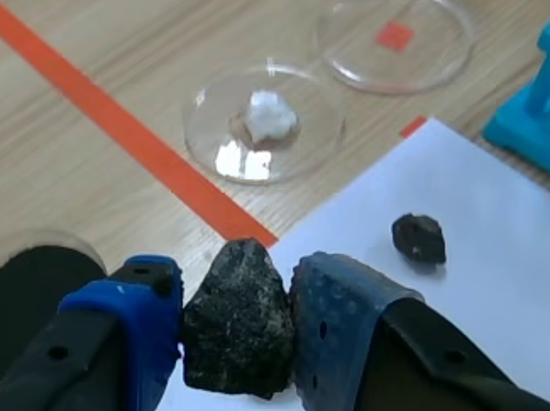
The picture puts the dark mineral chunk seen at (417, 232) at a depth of 31 cm.
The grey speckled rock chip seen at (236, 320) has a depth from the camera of 13 cm.
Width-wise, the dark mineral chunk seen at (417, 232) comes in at 2 cm.
